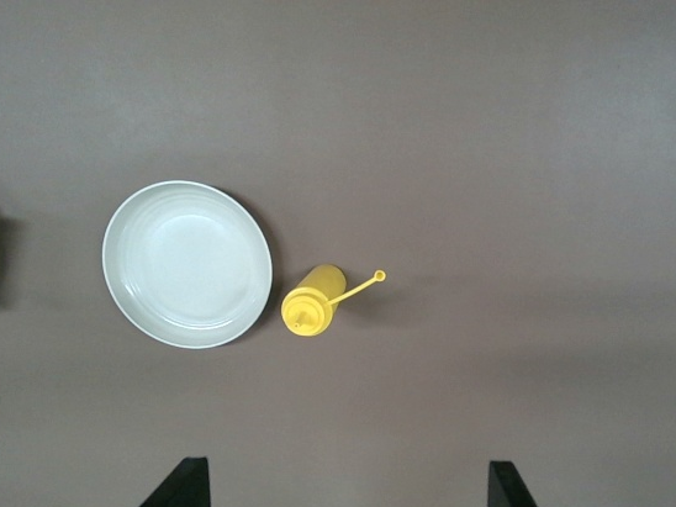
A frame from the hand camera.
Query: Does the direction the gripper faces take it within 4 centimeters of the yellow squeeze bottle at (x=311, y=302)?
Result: No
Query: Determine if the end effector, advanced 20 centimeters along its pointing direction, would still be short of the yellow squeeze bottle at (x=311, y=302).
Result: Yes
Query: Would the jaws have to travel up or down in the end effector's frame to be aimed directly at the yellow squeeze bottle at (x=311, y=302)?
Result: Up
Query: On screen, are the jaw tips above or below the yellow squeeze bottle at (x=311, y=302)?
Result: Below
